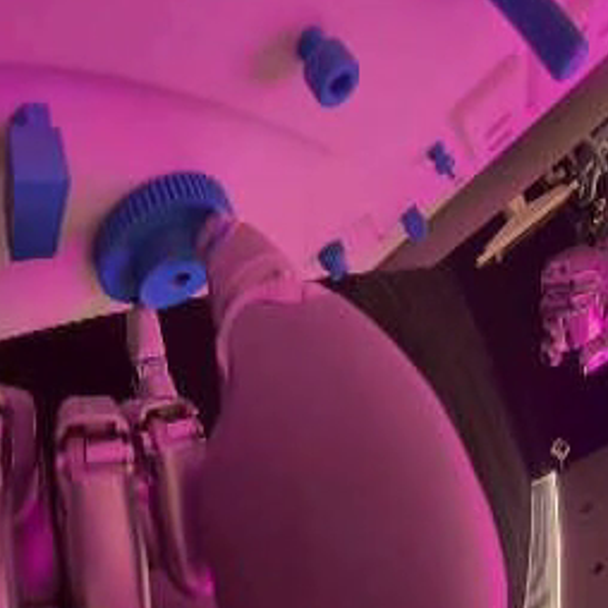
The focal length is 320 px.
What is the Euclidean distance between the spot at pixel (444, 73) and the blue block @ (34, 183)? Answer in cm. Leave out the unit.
16.0
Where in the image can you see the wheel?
(166, 238)
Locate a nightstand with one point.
not found
